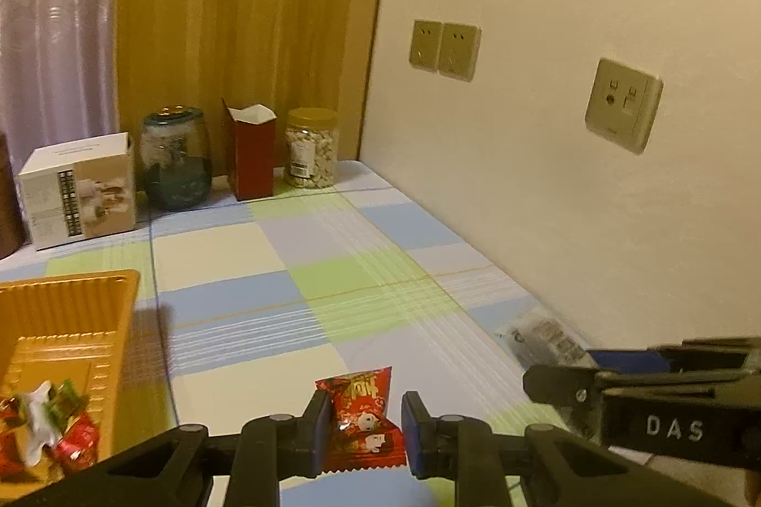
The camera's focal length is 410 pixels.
Prompt: camera to the small red snack packet seen at (365, 439) distance pls
A rough figure will do.
Response: 141 mm

Prompt: For this image, determine the depth of the nut jar seen at (313, 134). A rough figure will do.
Response: 689 mm

Prompt: check: width of the nut jar seen at (313, 134) < 130 mm?
Response: yes

Prompt: Work out how far the white box is from the camera's viewpoint. A rough figure will do.
Response: 488 mm

Prompt: Estimate the distance from the camera to the orange tray. A rough figure will do.
Response: 363 mm

